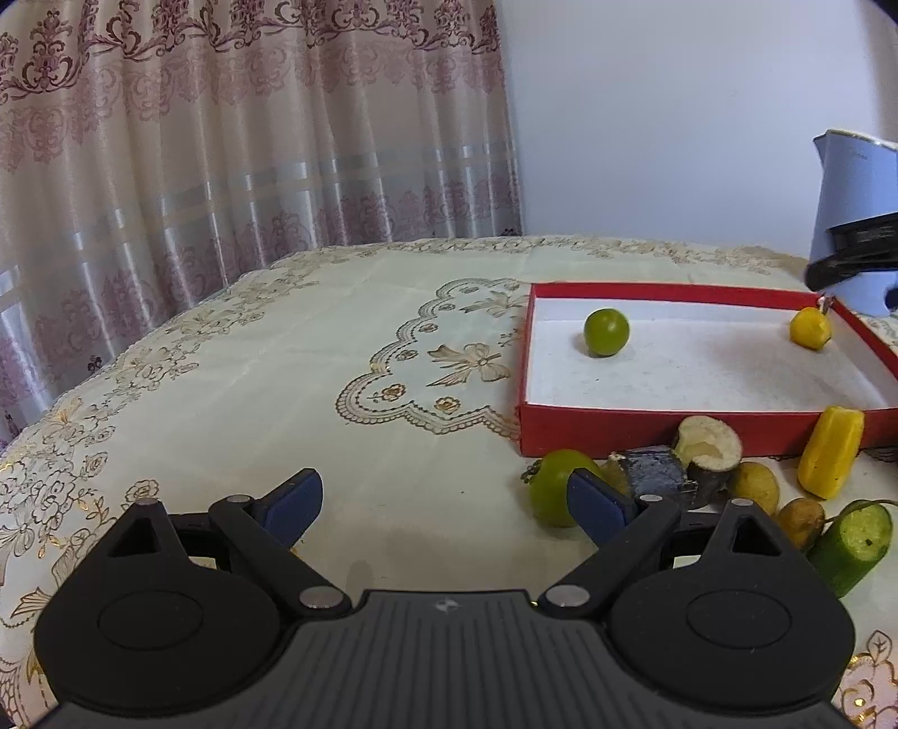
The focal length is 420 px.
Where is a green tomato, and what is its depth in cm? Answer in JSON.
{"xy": [606, 330], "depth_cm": 28.4}
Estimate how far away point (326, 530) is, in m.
0.187
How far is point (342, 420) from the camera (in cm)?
27.0
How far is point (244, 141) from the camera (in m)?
0.740
